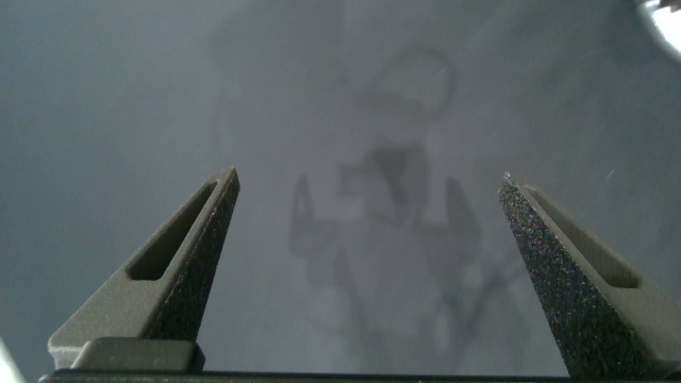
**Less than 10 cm between the lens and pixel 540,93?
A. Yes
B. No**
B. No

**quick q: pixel 528,247 farther from cam than pixel 206,135?
A. Yes
B. No**
B. No

**What's the camera's distance to pixel 607,171?
A. 11 cm
B. 22 cm**
B. 22 cm

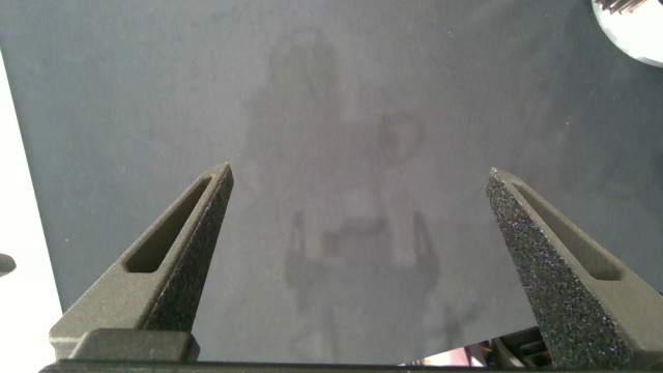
**Less than 20 cm between the lens and pixel 616,130?
A. Yes
B. No**
B. No

**What's the camera's distance to pixel 333,323?
A. 29 cm
B. 9 cm
C. 16 cm**
A. 29 cm

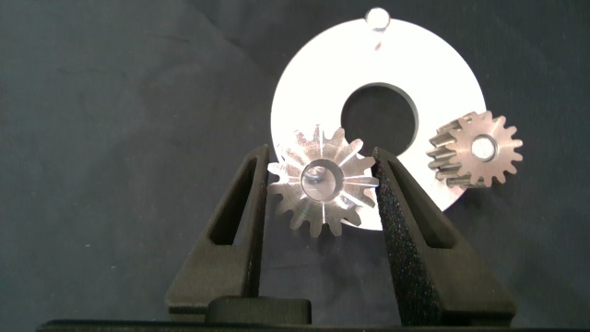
**Less than 10 cm between the lens and pixel 550,195?
A. No
B. Yes**
A. No

**What's the camera's distance to pixel 66,160?
A. 40 cm
B. 20 cm
C. 81 cm**
B. 20 cm

